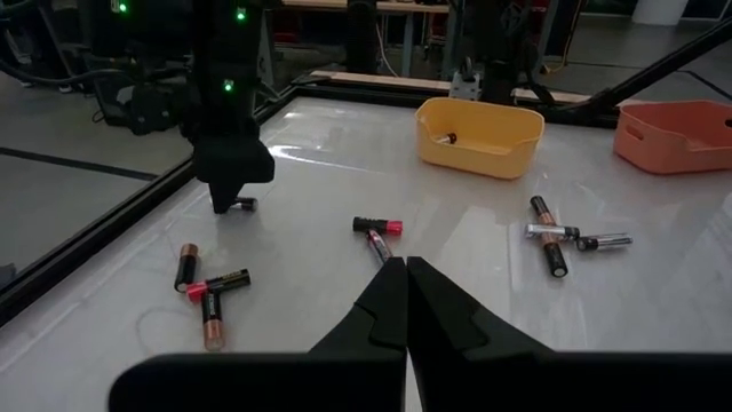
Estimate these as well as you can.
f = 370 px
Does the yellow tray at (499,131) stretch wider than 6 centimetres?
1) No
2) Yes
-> 2
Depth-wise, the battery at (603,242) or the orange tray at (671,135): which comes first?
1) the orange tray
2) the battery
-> 2
